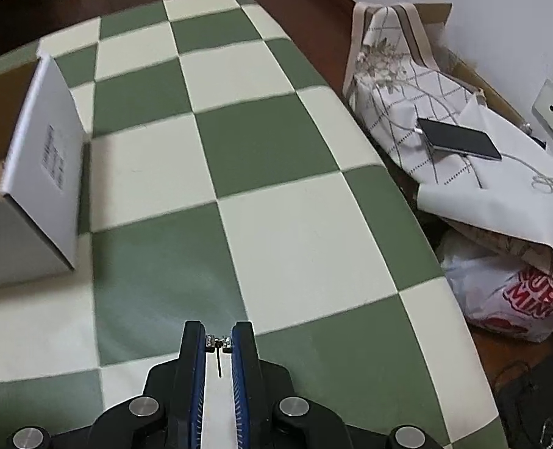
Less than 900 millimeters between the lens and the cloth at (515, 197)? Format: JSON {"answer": true}
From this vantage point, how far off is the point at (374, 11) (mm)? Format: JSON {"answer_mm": 567}
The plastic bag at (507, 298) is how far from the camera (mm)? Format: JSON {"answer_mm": 473}
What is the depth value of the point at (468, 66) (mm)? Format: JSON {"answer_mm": 681}
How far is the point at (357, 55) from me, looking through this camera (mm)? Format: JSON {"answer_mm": 605}
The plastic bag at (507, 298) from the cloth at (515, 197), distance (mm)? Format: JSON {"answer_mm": 148}
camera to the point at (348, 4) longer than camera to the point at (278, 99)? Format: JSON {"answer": true}
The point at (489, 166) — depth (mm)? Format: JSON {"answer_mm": 519}
